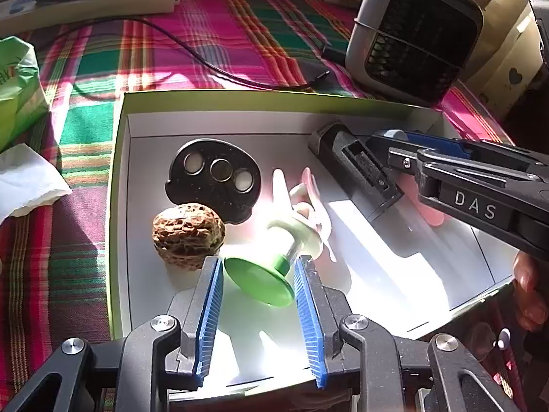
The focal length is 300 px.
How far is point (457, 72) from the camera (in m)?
0.227
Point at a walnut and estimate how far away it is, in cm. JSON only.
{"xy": [188, 233], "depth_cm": 11.7}
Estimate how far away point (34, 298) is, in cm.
10.7
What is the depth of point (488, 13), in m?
0.480
